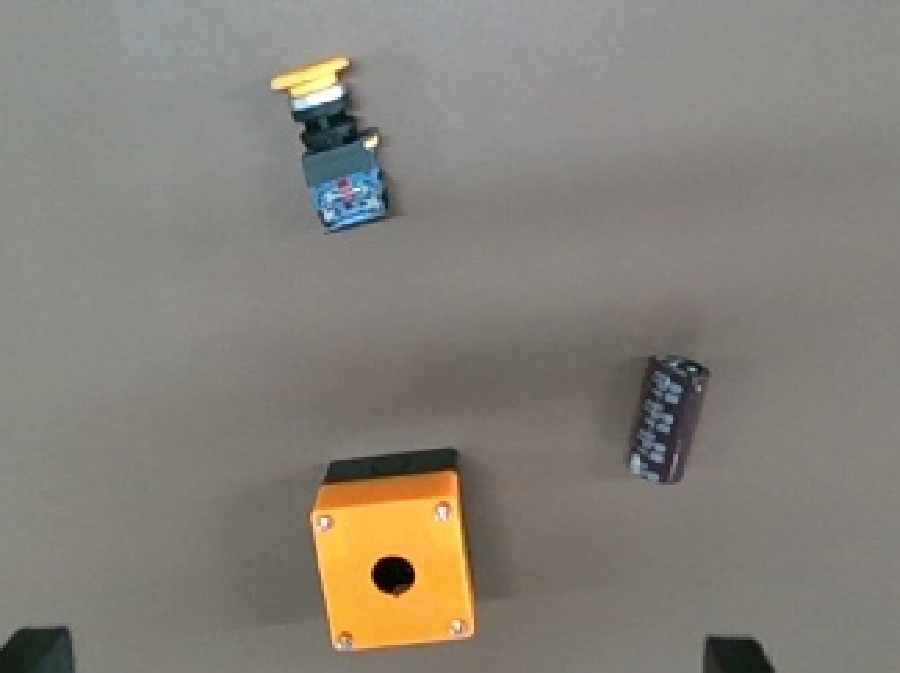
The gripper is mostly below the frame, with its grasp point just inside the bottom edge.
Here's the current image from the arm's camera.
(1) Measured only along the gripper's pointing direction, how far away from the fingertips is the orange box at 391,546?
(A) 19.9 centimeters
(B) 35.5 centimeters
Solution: B
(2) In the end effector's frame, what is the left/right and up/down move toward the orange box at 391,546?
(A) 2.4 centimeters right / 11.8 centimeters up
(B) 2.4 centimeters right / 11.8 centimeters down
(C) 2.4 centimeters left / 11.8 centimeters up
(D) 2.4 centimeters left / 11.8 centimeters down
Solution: D
